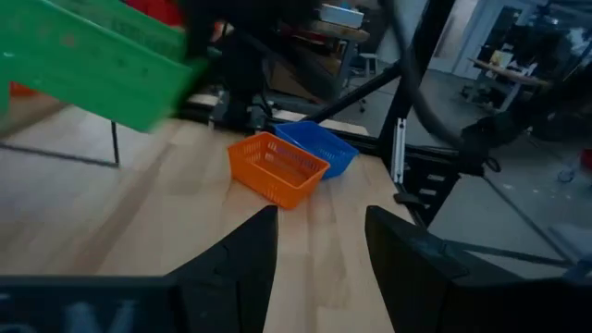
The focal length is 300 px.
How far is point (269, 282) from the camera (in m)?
0.092
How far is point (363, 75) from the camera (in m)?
3.689
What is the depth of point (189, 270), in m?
0.061
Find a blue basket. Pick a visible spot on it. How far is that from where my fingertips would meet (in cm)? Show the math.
Where the fingertips would meet: at (325, 221), depth ≈ 11.0 cm
Blue basket: at (305, 134), depth ≈ 69.1 cm
Ahead = object depth - fingertip depth = 69.1 - 11.0 = 58.1 cm
Right of the fingertips ≈ 0.8 cm
Down from the fingertips ≈ -10.0 cm
Distance = √(ahead² + right² + down²) = √(58.1² + 0.8² + (-10.0)²) = 59.0 cm
